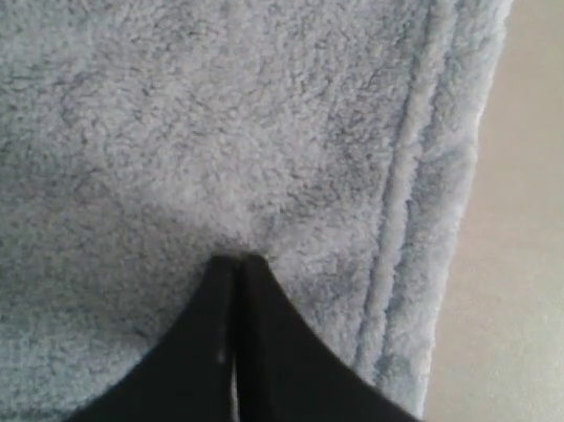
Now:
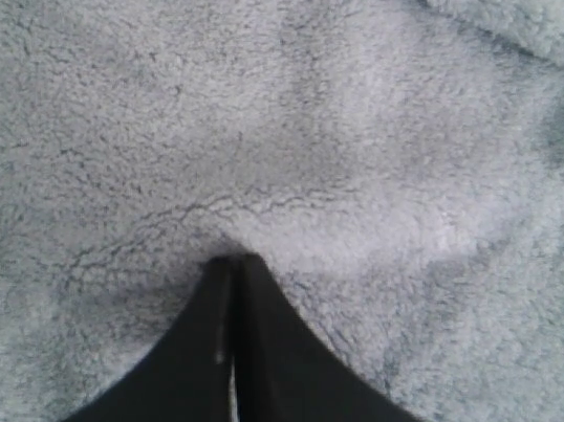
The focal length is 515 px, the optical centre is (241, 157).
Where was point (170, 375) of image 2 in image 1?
on the gripper
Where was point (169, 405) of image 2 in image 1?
on the gripper
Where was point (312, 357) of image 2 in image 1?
on the gripper
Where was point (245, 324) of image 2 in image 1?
on the gripper
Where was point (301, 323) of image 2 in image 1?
on the gripper
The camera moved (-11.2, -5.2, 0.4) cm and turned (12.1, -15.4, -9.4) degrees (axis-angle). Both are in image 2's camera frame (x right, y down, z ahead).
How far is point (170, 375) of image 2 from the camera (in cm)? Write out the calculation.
Match in image 1: it moves with the camera, so can't triangulate
Estimated depth ≈ 7.1 cm
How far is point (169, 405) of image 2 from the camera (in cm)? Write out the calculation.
Match in image 1: it moves with the camera, so can't triangulate
Estimated depth ≈ 6.3 cm
